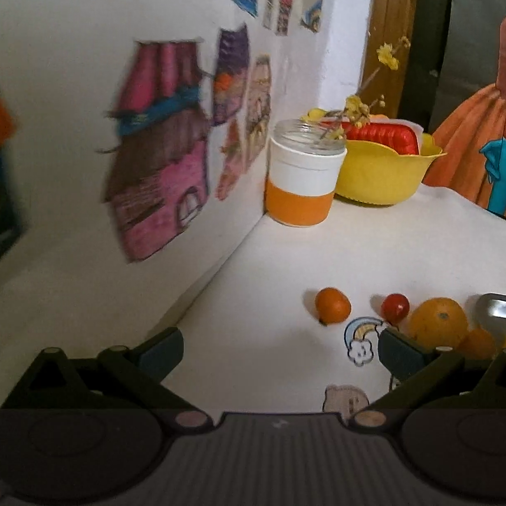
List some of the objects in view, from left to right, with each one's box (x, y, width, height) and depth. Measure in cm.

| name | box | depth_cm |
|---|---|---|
| pink paper house drawing | [104, 42, 106, 220] | 14.2 |
| white and orange jar | [266, 120, 81, 107] | 29.3 |
| yellow flower | [300, 108, 27, 14] | 44.3 |
| orange fruit | [315, 287, 37, 37] | 22.2 |
| yellow plastic bowl | [335, 134, 111, 71] | 35.1 |
| yellow flower | [344, 95, 19, 19] | 29.9 |
| yellow flower | [377, 43, 17, 22] | 28.5 |
| red cherry tomato | [381, 294, 29, 32] | 23.4 |
| orange fruit | [406, 298, 63, 52] | 19.9 |
| orange fruit | [456, 327, 41, 33] | 19.5 |

